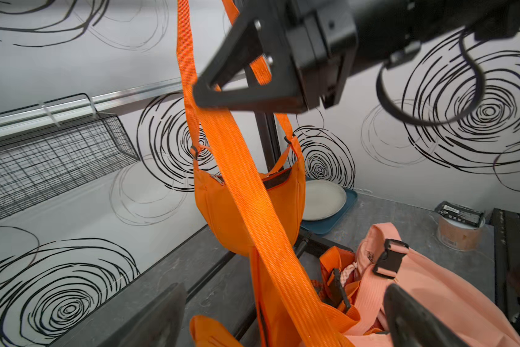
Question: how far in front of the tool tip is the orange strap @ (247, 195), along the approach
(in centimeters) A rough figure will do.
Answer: 7cm.

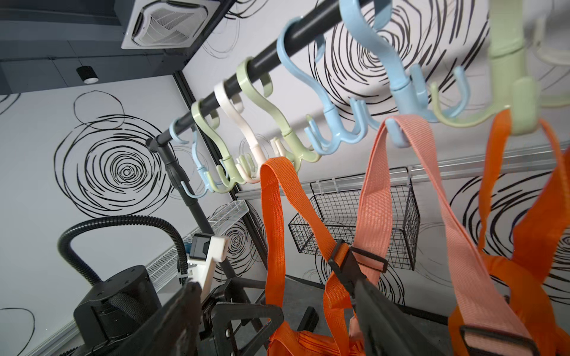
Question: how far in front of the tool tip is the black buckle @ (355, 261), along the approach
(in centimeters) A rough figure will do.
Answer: 11cm.

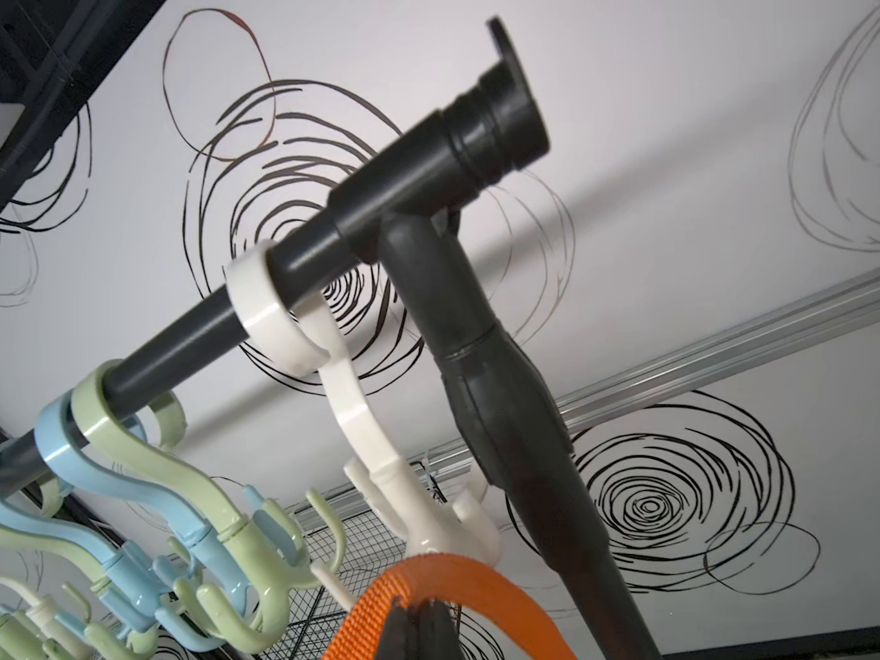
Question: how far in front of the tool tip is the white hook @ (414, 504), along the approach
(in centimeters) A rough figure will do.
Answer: 6cm.

